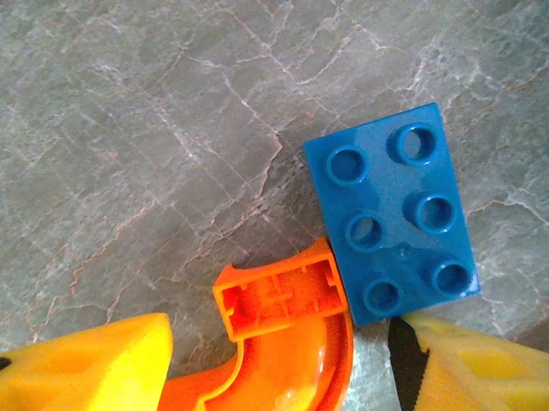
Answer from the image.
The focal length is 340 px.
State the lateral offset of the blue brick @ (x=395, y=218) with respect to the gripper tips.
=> My estimate is 2.8 cm to the right.
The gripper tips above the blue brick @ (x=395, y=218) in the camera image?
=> No.
